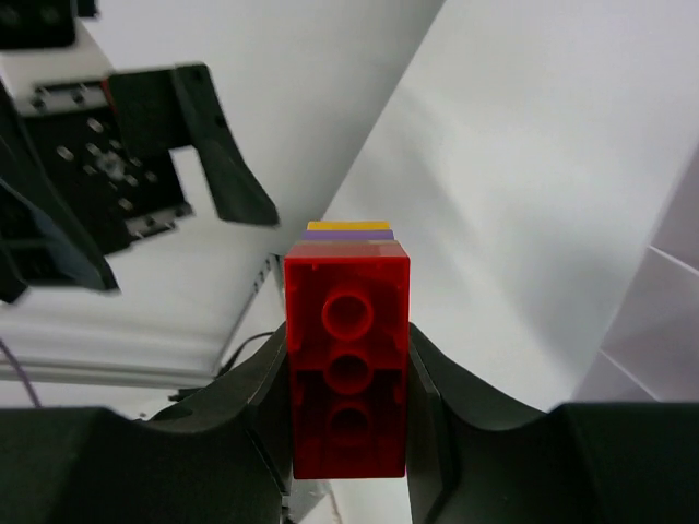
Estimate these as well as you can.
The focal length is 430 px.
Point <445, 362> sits 10.1 cm from the camera.
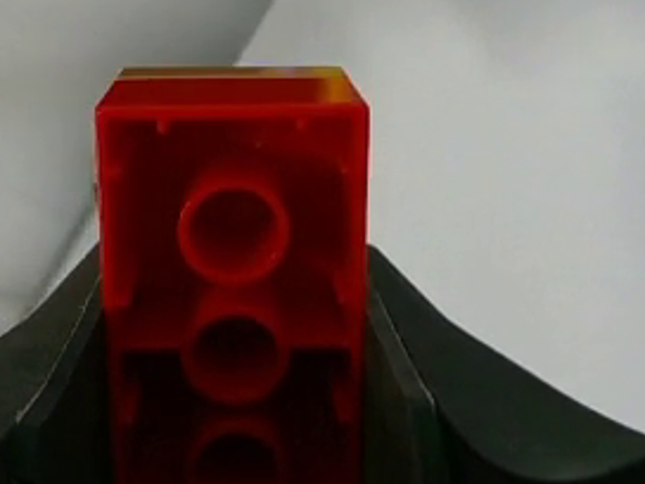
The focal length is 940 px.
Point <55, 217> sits 91.5 cm from the camera.
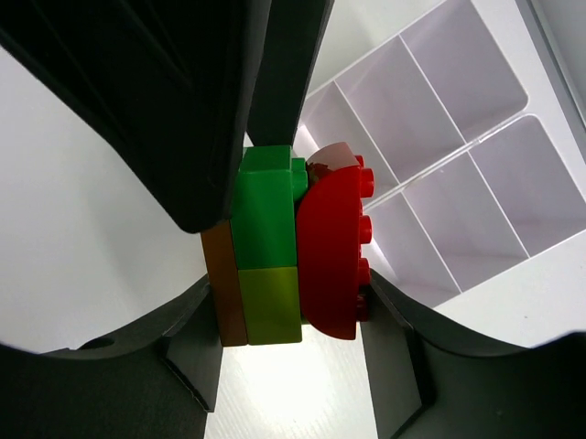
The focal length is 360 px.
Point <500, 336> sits 38.0 cm from the camera.
